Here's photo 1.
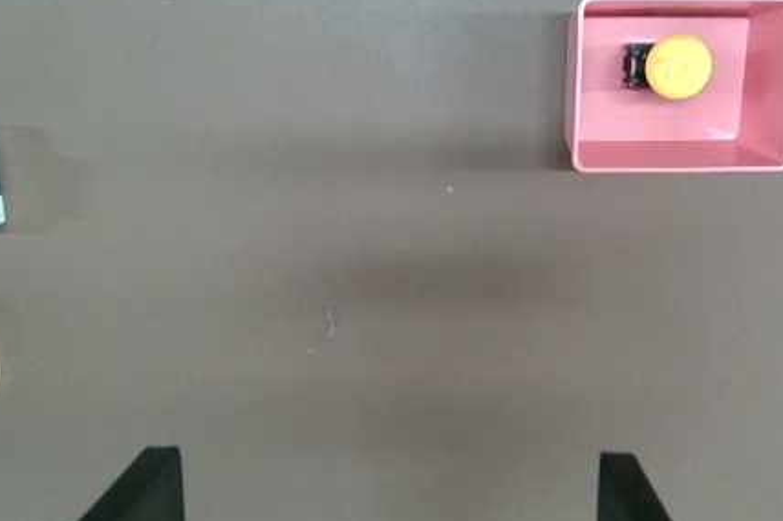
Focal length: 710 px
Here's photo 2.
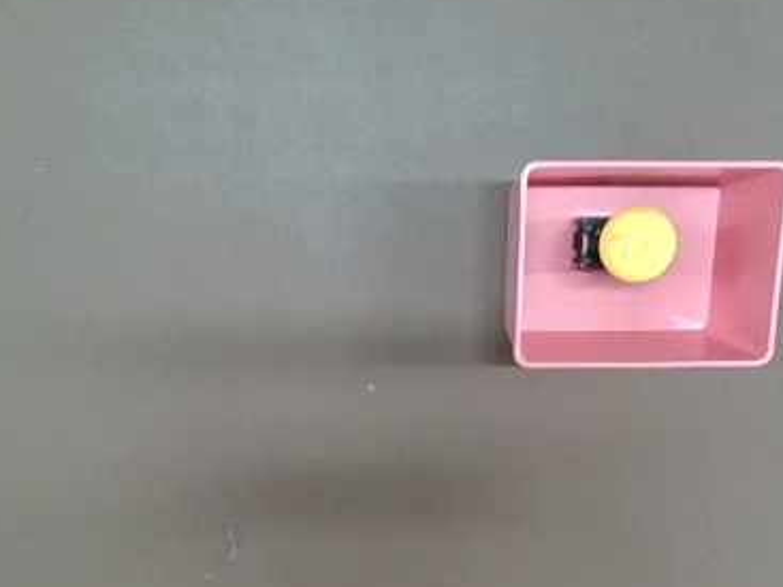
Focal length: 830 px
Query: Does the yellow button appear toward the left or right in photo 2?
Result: right
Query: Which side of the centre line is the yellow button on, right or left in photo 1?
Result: right
